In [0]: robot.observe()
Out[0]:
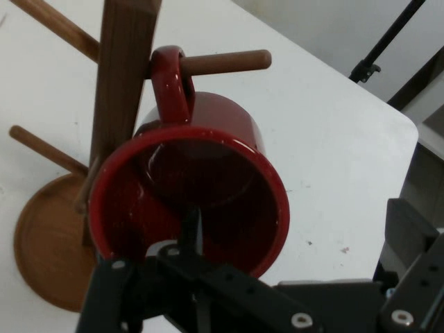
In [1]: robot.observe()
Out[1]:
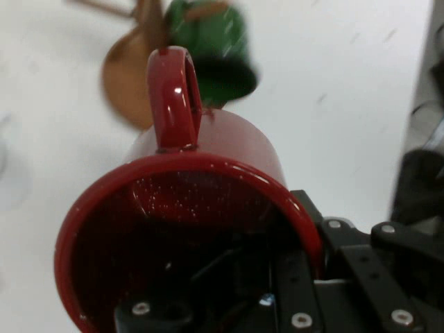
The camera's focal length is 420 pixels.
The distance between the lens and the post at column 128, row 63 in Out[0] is 20 centimeters.
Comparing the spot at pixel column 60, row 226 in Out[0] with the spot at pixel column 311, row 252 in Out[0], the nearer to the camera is the spot at pixel column 60, row 226 in Out[0].
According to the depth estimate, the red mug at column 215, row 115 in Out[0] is 22 centimeters from the camera.
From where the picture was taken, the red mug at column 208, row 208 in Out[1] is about 20 centimeters away.
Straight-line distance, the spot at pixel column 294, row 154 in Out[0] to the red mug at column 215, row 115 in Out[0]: 36 centimeters.
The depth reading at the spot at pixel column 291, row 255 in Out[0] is 48 centimeters.
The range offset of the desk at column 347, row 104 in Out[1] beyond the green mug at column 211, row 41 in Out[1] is 14 centimeters.
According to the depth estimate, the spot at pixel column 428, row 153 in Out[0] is 143 centimeters from the camera.
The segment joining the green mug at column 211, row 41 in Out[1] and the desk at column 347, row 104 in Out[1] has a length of 22 centimeters.
